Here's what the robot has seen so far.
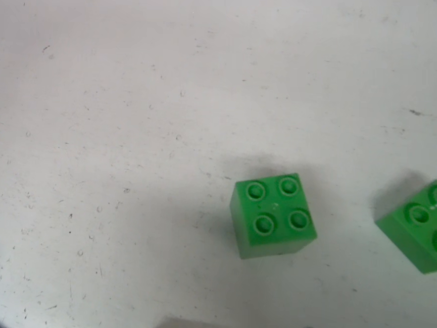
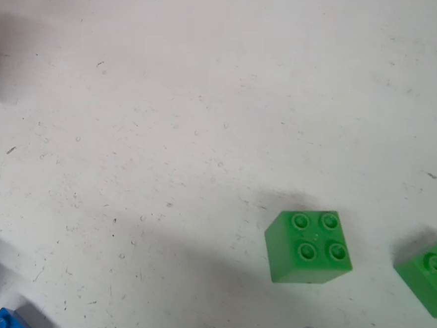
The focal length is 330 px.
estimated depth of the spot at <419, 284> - 0.241 meters
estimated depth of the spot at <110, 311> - 0.206 meters
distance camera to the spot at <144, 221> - 0.236 meters
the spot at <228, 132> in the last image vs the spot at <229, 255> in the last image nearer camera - the spot at <229, 255> in the last image
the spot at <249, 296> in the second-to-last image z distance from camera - 0.201 meters
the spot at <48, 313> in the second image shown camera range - 0.197 meters
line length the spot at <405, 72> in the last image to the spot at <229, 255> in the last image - 0.219 meters
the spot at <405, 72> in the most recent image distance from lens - 0.336 meters
